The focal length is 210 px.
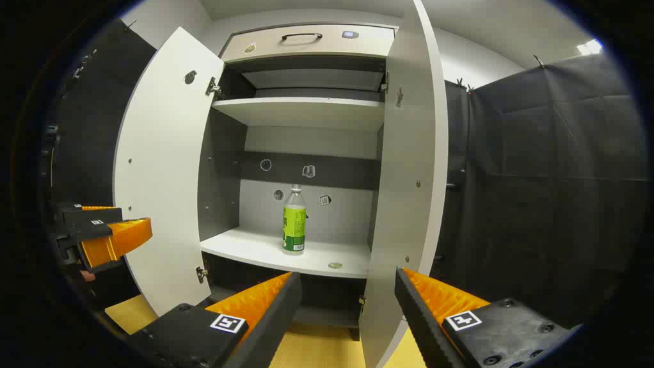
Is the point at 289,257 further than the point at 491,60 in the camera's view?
No

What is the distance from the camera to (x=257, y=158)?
756mm

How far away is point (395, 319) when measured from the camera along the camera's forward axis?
200 mm

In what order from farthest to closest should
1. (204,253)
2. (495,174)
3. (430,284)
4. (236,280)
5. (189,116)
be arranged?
(495,174), (236,280), (204,253), (189,116), (430,284)

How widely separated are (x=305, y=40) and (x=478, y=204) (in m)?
1.17

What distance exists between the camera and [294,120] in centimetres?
65.2

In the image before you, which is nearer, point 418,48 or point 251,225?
point 418,48

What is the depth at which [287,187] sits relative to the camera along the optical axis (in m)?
0.76

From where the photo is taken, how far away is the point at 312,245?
656mm

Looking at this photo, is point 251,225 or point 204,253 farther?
point 251,225

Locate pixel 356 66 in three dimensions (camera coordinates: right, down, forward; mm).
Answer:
(78, -392, 509)

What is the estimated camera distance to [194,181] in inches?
17.83

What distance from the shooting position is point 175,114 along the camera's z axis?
337mm

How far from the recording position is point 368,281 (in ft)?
1.39

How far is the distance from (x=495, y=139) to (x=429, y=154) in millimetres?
1032

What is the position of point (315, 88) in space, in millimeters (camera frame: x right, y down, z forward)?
(-51, -425, 728)

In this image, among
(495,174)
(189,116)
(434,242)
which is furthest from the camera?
(495,174)

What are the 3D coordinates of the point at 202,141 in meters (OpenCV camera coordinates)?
(-0.346, -0.129, 0.480)

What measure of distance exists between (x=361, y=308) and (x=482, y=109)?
4.302ft

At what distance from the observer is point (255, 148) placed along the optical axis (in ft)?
2.48

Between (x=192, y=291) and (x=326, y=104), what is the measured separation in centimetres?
66.9

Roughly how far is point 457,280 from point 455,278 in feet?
0.08

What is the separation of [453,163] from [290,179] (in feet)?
3.03
